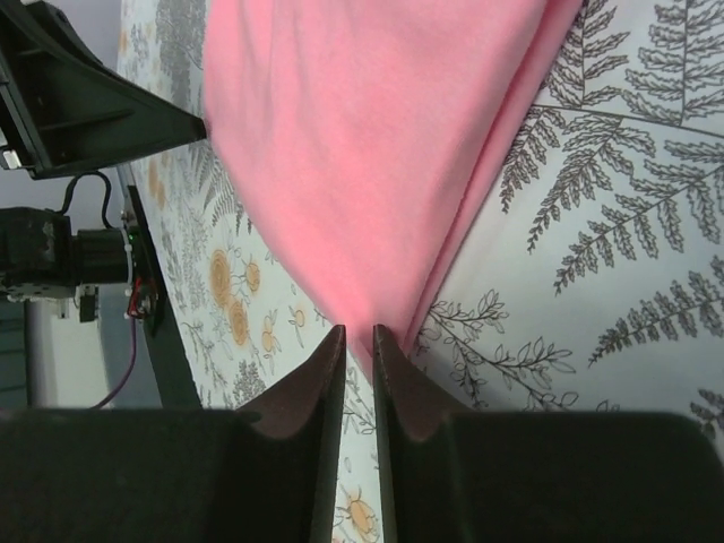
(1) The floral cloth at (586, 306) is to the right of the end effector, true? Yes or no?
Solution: Yes
